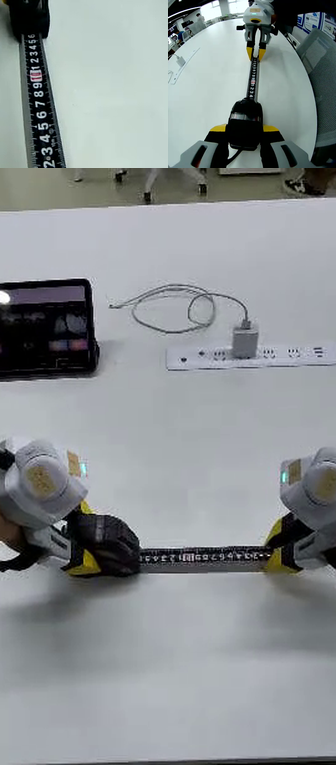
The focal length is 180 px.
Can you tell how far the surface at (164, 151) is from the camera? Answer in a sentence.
From the look of it, the surface at (164, 151) is 14.9 cm from the camera.
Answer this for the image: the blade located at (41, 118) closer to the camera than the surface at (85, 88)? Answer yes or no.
yes
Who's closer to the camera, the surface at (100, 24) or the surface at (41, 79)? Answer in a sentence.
In the comparison between the surface at (100, 24) and the surface at (41, 79), the closer to the camera is the surface at (41, 79).
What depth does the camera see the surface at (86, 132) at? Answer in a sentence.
Seen from the camera, the surface at (86, 132) lies at a depth of 14.9 cm.
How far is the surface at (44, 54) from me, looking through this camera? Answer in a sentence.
Seen from the camera, the surface at (44, 54) lies at a depth of 18.0 cm.
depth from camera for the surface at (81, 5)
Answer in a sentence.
The z-distance from the camera to the surface at (81, 5) is 26.9 cm.
